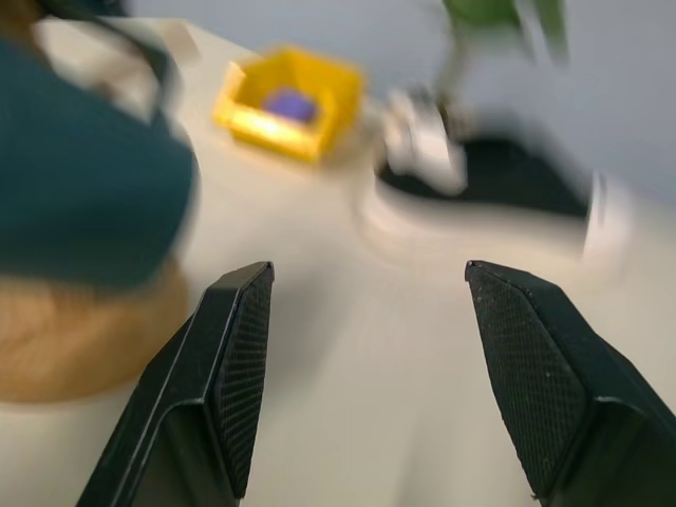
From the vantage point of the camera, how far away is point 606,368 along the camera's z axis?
0.06 meters

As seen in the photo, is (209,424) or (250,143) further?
(250,143)

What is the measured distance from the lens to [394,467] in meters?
0.21

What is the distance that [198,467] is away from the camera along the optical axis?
0.06m

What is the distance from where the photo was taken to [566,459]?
0.205 ft

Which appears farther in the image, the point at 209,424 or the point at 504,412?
the point at 504,412

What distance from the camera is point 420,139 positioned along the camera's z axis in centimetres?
32.8

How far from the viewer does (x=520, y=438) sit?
0.08m

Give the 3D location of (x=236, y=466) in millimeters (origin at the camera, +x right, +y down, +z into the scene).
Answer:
(-16, 35, 67)

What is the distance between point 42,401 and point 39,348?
0.03 meters

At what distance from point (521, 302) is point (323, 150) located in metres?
0.41

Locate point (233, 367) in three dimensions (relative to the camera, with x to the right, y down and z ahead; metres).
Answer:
(-0.016, 0.018, 0.067)

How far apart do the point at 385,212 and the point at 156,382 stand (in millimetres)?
321

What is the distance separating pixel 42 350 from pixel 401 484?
0.20 m

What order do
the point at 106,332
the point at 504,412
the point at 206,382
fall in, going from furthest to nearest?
the point at 106,332
the point at 504,412
the point at 206,382

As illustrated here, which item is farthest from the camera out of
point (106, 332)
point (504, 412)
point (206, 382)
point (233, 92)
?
point (233, 92)

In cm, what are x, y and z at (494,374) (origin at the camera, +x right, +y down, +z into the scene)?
(3.4, 2.6, 8.8)

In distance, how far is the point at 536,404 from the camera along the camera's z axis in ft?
0.23

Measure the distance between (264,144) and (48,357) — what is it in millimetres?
298

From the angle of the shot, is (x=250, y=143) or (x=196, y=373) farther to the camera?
(x=250, y=143)

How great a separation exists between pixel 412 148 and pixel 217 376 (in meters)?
0.30

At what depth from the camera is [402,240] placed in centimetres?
36.3

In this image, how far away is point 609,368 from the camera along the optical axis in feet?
0.20
